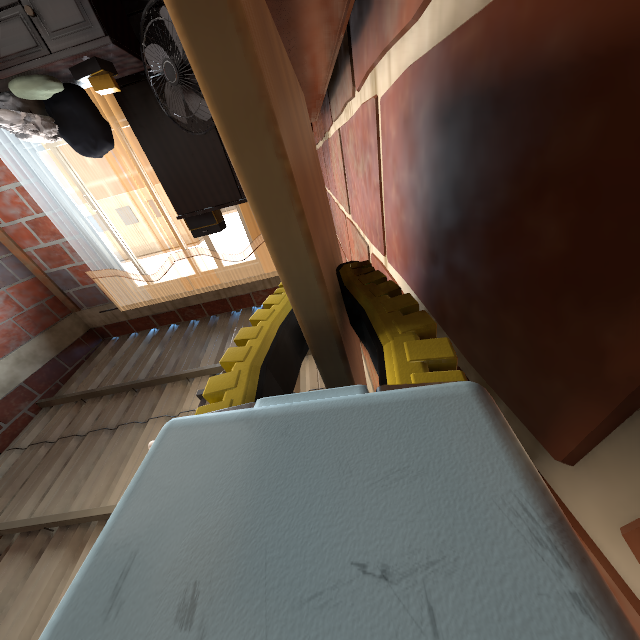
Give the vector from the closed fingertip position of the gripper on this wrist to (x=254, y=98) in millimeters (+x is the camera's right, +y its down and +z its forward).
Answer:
(-20, -29, -91)

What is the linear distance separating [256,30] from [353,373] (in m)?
0.108

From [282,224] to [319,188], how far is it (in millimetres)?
96

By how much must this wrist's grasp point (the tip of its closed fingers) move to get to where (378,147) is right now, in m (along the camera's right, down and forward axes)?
(0.061, -0.181, 0.123)

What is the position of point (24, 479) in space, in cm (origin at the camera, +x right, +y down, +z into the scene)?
(-208.0, 112.3, 161.2)

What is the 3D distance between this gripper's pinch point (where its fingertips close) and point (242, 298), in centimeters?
252.8

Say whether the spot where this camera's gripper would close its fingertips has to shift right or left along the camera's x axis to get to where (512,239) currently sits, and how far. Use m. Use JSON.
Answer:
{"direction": "right", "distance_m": 0.080}

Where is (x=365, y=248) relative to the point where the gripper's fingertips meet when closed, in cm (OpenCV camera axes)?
(8.6, -12.7, 32.3)

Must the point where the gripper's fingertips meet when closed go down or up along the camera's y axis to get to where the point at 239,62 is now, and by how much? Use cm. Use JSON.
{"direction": "up", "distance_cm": 3.3}

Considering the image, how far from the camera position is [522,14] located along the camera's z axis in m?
0.079

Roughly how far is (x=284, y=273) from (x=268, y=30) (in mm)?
71

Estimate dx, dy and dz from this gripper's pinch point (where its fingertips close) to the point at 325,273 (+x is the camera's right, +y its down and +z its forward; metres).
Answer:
(-0.004, 0.001, -0.059)

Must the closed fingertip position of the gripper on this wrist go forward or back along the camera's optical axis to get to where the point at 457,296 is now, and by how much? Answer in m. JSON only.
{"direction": "forward", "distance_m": 0.019}

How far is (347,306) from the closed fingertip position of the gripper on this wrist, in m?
0.027

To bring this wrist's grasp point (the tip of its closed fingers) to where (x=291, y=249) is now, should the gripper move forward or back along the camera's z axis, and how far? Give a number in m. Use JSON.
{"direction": "back", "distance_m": 0.073}

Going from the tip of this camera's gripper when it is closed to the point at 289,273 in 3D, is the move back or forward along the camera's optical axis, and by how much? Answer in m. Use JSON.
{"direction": "back", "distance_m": 0.068}

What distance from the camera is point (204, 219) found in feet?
5.367

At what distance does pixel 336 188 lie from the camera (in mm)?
750

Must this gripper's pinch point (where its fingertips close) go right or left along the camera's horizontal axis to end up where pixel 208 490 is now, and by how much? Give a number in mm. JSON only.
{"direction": "left", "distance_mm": 27}

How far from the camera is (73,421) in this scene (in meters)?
1.879
